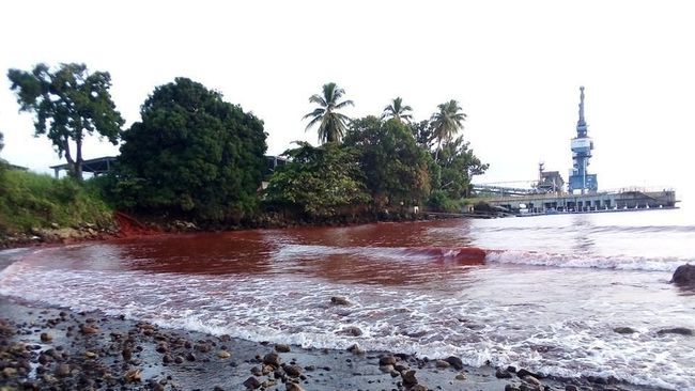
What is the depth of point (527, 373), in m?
4.98
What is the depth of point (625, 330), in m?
6.39
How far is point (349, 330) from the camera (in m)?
6.76
